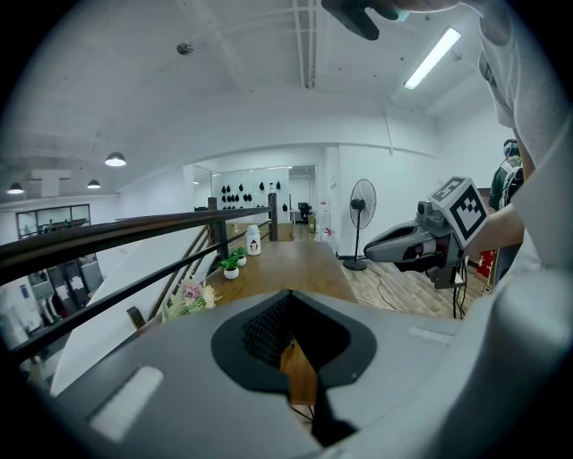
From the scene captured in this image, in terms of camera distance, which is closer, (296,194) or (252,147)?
(252,147)

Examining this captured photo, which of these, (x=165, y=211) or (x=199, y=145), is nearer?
(x=199, y=145)

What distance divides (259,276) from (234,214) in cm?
60.9

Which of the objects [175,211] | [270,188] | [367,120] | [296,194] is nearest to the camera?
[367,120]

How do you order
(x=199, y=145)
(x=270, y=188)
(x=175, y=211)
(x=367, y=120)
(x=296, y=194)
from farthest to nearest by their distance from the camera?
(x=296, y=194), (x=270, y=188), (x=175, y=211), (x=199, y=145), (x=367, y=120)

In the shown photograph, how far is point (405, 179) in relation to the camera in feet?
6.501

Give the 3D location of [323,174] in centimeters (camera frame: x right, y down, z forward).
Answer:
(97.7, -145.4, 355.4)

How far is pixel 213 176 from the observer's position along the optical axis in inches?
153.46

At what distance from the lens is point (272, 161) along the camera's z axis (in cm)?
369.7

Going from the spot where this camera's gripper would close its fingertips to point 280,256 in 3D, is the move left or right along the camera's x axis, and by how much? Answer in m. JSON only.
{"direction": "left", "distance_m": 0.054}

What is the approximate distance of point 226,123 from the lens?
6.925ft

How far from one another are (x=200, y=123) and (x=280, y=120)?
176.9cm

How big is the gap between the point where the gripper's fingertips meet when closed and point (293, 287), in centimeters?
40.3

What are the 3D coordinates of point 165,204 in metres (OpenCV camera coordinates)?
(-3.154, -0.556, 2.722)

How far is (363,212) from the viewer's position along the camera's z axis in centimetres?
196.7

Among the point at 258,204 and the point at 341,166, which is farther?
the point at 258,204

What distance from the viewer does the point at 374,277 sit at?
171.2cm

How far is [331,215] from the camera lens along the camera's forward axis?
118.15 inches

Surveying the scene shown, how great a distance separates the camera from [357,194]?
6.279 feet

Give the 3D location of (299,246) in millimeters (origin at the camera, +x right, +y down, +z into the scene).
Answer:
(79, 147, 961)

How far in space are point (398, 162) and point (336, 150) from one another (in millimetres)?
1219

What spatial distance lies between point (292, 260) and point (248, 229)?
12.45 inches

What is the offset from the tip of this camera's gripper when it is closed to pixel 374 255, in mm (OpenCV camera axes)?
(123, -10, 73)

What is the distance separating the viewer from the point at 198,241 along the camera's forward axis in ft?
7.402

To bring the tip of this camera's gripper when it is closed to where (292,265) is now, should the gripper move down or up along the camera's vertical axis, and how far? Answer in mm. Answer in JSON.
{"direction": "down", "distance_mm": 142}

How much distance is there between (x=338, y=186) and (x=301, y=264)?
6.762 ft

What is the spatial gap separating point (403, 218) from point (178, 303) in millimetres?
3081
